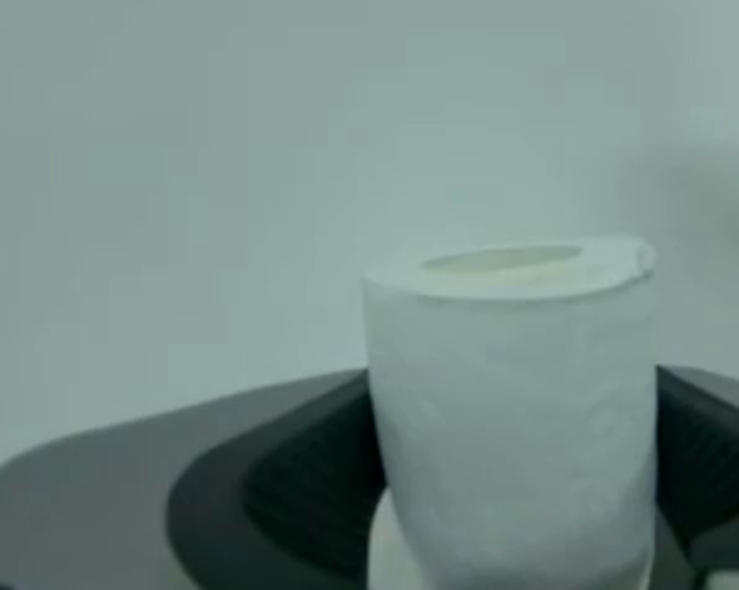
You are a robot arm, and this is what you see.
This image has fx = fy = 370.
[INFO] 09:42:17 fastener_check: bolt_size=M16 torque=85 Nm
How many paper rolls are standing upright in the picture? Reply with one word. One
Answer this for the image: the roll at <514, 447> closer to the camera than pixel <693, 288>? yes
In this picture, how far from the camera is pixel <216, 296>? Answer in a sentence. The depth is 17.7 centimetres.
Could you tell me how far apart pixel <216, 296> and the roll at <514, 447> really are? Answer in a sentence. That's roughly 14.7 centimetres.
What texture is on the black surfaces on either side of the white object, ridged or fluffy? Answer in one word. Ridged
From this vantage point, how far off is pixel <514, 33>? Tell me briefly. Roughly 16.8 centimetres from the viewpoint.
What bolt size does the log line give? The log line gives a bolt size of M16.
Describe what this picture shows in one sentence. A white paper roll stands upright in front of a dark grey and black gripper-like object, against a plain pale background.
